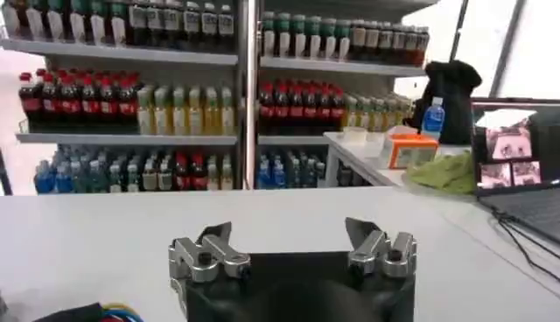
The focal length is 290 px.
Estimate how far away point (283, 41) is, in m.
1.315
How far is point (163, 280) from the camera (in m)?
0.379
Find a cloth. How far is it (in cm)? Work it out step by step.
Position in the image: (446, 173)
Edge pixels: (437, 156), (443, 190)
Size in pixels = sqrt((443 - 437)^2 + (190 - 156)^2) = 35 px
Real size ≈ 9.3 cm
Depth = focal length * real size / size in pixels = 290 * 9.3 / 35 = 77.1 cm
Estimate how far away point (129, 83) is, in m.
1.259
